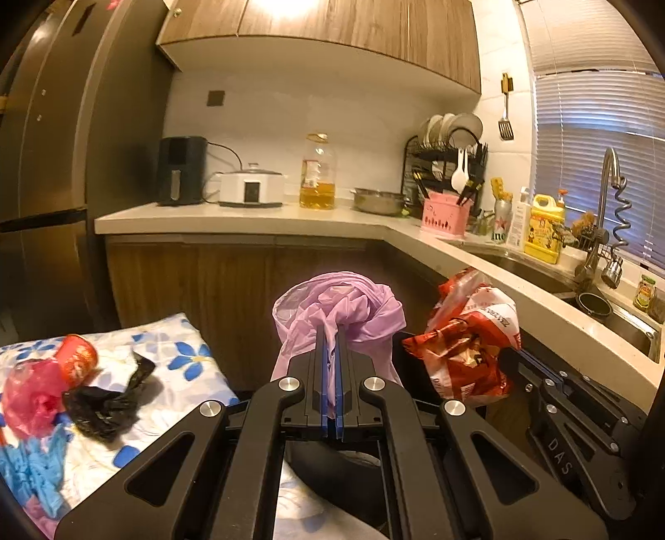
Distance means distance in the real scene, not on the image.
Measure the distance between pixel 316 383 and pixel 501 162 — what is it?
121.8 cm

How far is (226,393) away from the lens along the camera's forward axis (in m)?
0.302

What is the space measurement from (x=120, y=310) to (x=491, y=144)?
170.5 centimetres

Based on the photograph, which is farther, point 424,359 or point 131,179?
point 131,179

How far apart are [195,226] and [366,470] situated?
73.1 cm

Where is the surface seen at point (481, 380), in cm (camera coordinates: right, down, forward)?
(9.9, 7.1, 13.7)

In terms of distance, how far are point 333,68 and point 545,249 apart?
1233 mm

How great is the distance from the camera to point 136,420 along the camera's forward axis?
20.0 cm

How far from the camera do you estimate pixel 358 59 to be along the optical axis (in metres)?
0.862

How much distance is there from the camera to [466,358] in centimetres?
14.2

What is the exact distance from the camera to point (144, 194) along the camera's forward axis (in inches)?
35.72

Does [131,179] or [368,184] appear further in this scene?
[368,184]

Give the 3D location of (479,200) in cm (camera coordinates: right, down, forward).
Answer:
(70.9, -34.2, 105.0)

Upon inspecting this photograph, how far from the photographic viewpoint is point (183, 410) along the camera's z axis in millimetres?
248

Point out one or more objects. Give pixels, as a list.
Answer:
- black wire dish rack [449, 158]

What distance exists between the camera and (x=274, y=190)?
0.965 m

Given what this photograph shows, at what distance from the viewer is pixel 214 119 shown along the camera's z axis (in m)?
1.021
